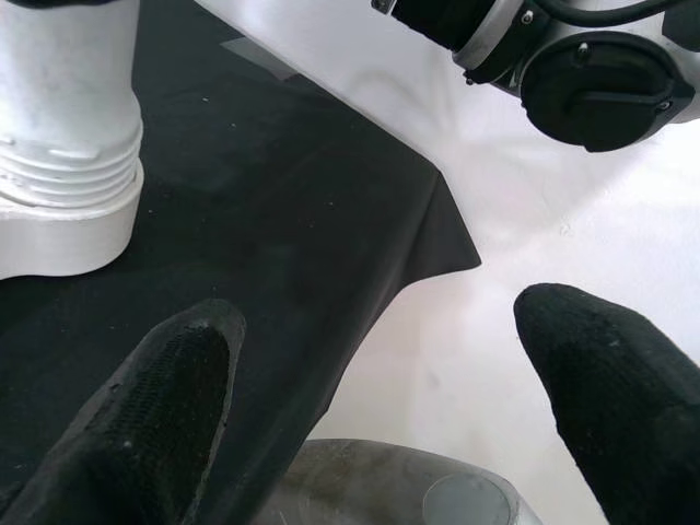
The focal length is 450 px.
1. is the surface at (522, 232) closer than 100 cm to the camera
yes
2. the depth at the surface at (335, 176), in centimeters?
It's roughly 42.5 cm from the lens.
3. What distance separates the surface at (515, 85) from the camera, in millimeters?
Roughly 220 mm.
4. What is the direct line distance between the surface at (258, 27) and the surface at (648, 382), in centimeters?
That's roughly 55.0 cm.
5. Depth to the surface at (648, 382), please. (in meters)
The camera is 0.065 m from the surface at (648, 382).
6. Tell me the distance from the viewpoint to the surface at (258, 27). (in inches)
20.0 in from the camera.
